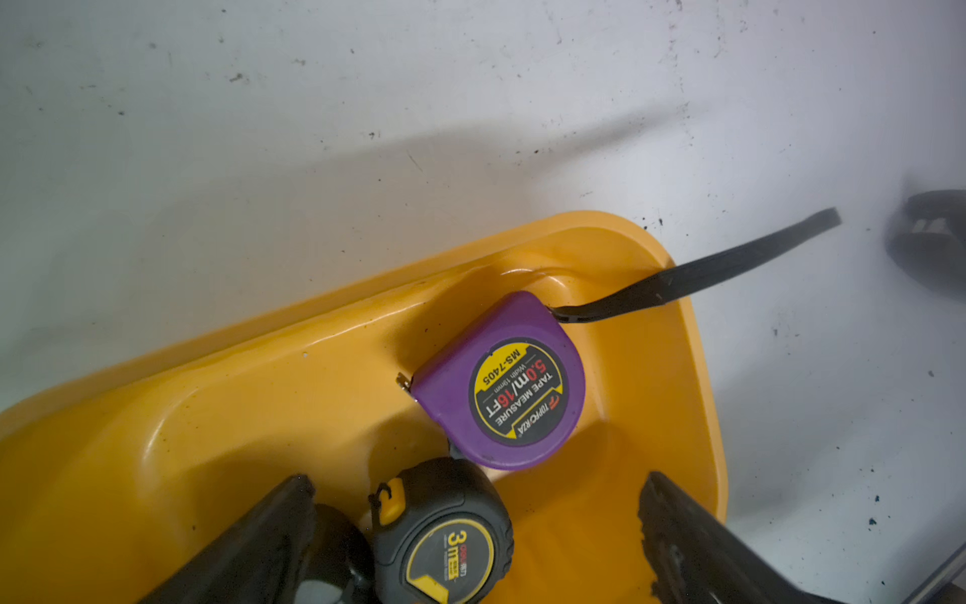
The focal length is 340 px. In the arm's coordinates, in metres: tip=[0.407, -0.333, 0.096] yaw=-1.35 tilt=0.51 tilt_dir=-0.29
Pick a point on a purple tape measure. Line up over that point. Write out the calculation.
Purple tape measure: pixel (501, 386)
Spot straight below the gripper: (445, 418)
Error right in the picture ≈ 0.024 m
Error up in the picture ≈ 0.012 m
Picture right, in the arm's axes = (cos(yaw), sin(yaw)) = (cos(-1.35), sin(-1.35)) = (0.219, -0.976)
Picture up, in the arm's axes = (-sin(yaw), cos(yaw)) = (0.976, 0.219)
Move = error right * picture right + error up * picture up = 0.024 * (0.219, -0.976) + 0.012 * (0.976, 0.219) = (0.017, -0.021) m
Target = tip + move = (0.407, -0.333) + (0.017, -0.021) = (0.424, -0.354) m
Length of the move = sqrt(0.017^2 + (-0.021)^2) = 0.027 m
Already lined up (within 0.02 m)? 0.027 >= 0.02, so no
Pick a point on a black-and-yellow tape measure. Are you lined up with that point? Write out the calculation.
Black-and-yellow tape measure: pixel (440, 519)
Spot straight below the gripper: (445, 418)
Error right in the picture ≈ -0.003 m
Error up in the picture ≈ -0.037 m
Picture right, in the arm's axes = (cos(yaw), sin(yaw)) = (cos(-1.35), sin(-1.35)) = (0.219, -0.976)
Picture up, in the arm's axes = (-sin(yaw), cos(yaw)) = (0.976, 0.219)
Move = error right * picture right + error up * picture up = -0.003 * (0.219, -0.976) + (-0.037) * (0.976, 0.219) = (-0.037, -0.005) m
Target = tip + move = (0.407, -0.333) + (-0.037, -0.005) = (0.370, -0.338) m
Length of the move = sqrt((-0.037)^2 + (-0.005)^2) = 0.037 m
Lined up (within 0.02 m)? 0.037 >= 0.02, so no
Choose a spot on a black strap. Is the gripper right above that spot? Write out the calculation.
Black strap: pixel (679, 282)
Spot straight below the gripper: (445, 418)
Error right in the picture ≈ 0.083 m
Error up in the picture ≈ 0.055 m
Picture right, in the arm's axes = (cos(yaw), sin(yaw)) = (cos(-1.35), sin(-1.35)) = (0.219, -0.976)
Picture up, in the arm's axes = (-sin(yaw), cos(yaw)) = (0.976, 0.219)
Move = error right * picture right + error up * picture up = 0.083 * (0.219, -0.976) + 0.055 * (0.976, 0.219) = (0.072, -0.069) m
Target = tip + move = (0.407, -0.333) + (0.072, -0.069) = (0.479, -0.402) m
Length of the move = sqrt(0.072^2 + (-0.069)^2) = 0.100 m
Lined up (within 0.02 m)? 0.100 >= 0.02, so no
